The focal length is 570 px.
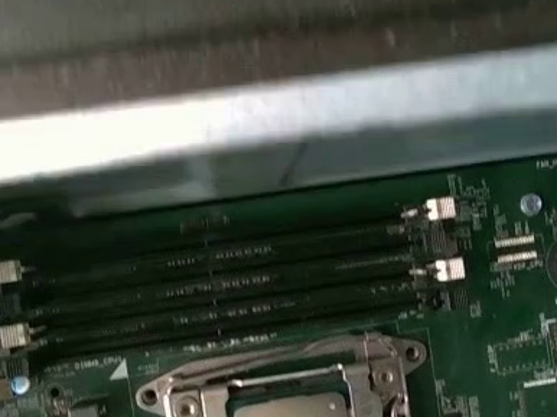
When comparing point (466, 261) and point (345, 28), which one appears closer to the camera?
point (345, 28)

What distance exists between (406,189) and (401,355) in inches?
2.34

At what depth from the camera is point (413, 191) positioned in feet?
0.678

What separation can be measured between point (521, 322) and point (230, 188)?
0.117m

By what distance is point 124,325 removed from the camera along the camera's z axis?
0.195m

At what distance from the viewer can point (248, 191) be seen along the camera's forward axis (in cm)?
18.7

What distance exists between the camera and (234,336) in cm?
19.7

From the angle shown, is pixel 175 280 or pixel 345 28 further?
pixel 175 280

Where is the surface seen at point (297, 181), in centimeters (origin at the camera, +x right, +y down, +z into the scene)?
(0.6, -0.9, 18.5)

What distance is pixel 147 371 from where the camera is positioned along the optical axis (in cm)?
19.5

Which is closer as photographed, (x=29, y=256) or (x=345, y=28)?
(x=345, y=28)

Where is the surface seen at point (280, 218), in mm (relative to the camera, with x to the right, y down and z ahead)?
(1, 4, 203)

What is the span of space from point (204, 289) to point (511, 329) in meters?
0.112

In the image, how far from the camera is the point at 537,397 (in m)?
0.204

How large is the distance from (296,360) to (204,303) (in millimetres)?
38

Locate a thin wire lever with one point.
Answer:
[286, 378]

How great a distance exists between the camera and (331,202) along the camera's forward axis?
0.204 metres

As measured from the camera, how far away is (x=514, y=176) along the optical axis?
211 mm
